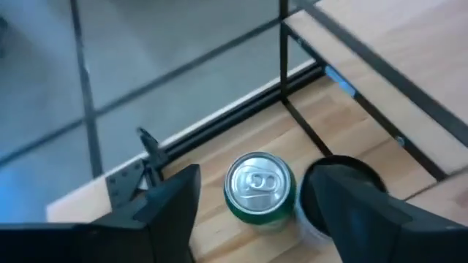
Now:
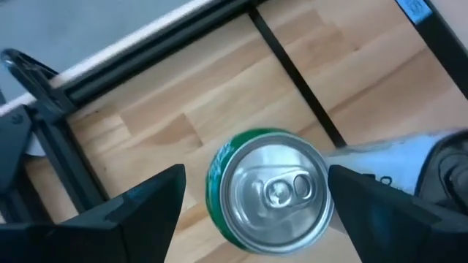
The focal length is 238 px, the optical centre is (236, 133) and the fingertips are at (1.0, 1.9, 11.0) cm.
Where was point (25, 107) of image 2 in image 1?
[142, 160]
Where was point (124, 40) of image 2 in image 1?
[199, 122]
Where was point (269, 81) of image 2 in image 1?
[296, 143]
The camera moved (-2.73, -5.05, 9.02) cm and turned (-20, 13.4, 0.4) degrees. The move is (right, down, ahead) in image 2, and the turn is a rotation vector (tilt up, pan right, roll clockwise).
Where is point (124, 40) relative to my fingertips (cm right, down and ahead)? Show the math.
In image 1: (199, 122)
Lens distortion: small, but the parallax is too slight for a reliable depth
Depth by eye ≈ 23.0 cm
Right of the camera = (x − centre x) × depth / focal length = (124 − 236) × 23.0 / 238 = -10.8 cm
Down from the camera = (y − centre y) × depth / focal length = (40 − 133) × 23.0 / 238 = -9.0 cm
Offset = (right, down, depth) − fingertips = (-10.8, -9.0, 23.0) − (1.0, 1.9, 11.0) = (-11.8, -10.9, 12.0) cm
Would closing now pinch that exact spot? no
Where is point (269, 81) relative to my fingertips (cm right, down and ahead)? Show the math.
In image 1: (296, 143)
Lens distortion: small
Without the rotation = (296, 143) rotated by (20, -13.4, -0.4) degrees = (240, 58)
Disparity in x = 240 − 269 = -29 px
Pixels from centre = 240 − 236 = 4 px
Depth = (focal length × move right − pixels from centre × move ahead) / disparity = (238 × (-2.73) − 4 × 9.02) / (-29) = (-649.74 − 36.08) / (-29) = -685.82 / (-29) = 23.6 cm
Right of the camera = (x − centre x) × depth / focal length = (269 − 236) × 23.6 / 238 = 3.3 cm
Down from the camera = (y − centre y) × depth / focal length = (81 − 133) × 23.6 / 238 = -5.2 cm
Offset = (right, down, depth) − fingertips = (3.3, -5.2, 23.6) − (1.0, 1.9, 11.0) = (2.3, -7.1, 12.6) cm
Would closing now pinch that exact spot? no
